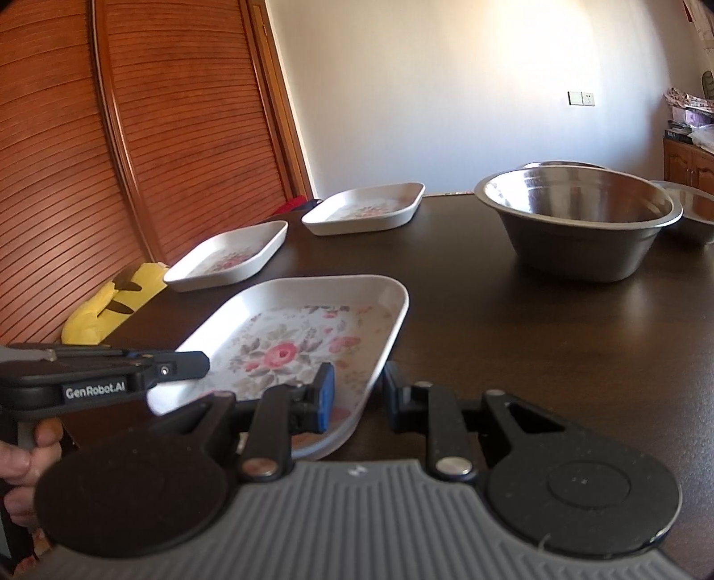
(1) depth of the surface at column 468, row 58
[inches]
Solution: 60.4
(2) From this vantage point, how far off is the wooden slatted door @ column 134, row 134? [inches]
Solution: 26.6
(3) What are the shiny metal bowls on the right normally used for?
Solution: Holding or mixing food
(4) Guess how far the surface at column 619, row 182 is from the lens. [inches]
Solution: 9.1
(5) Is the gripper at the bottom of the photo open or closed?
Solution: Open
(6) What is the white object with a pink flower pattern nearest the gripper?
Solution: A tray
